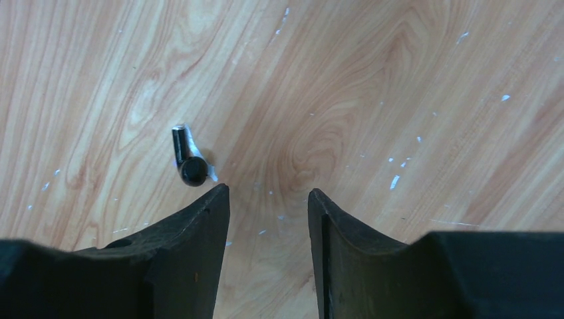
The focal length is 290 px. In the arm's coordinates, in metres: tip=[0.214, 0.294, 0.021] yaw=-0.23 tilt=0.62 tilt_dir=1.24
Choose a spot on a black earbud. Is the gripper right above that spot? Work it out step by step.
Black earbud: pixel (191, 164)
Spot straight below the gripper: (267, 187)
Gap right in the picture: about -0.039 m
Gap up in the picture: about 0.016 m
Picture right, in the arm's axes = (cos(yaw), sin(yaw)) = (cos(-0.23), sin(-0.23)) = (0.974, -0.228)
Picture up, in the arm's axes = (-sin(yaw), cos(yaw)) = (0.228, 0.974)
Move = gap right * picture right + gap up * picture up = -0.039 * (0.974, -0.228) + 0.016 * (0.228, 0.974) = (-0.034, 0.024) m
Target = tip + move = (0.214, 0.294) + (-0.034, 0.024) = (0.180, 0.318) m
Length of the move = sqrt((-0.034)^2 + 0.024^2) = 0.042 m
Lined up (within 0.02 m)? 0.042 >= 0.02, so no
